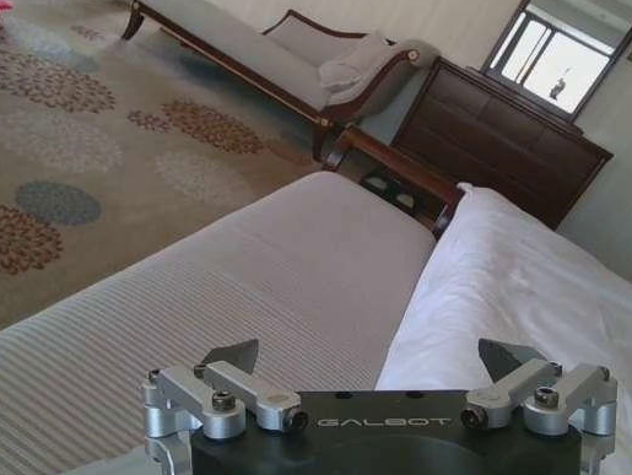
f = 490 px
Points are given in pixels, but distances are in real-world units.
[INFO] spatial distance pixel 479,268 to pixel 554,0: 2.68 m
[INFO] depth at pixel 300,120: 3.55 m
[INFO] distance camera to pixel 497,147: 2.86 m
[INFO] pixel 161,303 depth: 0.75 m
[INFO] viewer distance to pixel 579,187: 2.75 m
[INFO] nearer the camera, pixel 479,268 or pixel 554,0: pixel 479,268
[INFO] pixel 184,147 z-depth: 2.34 m
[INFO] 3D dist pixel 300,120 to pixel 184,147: 1.38 m
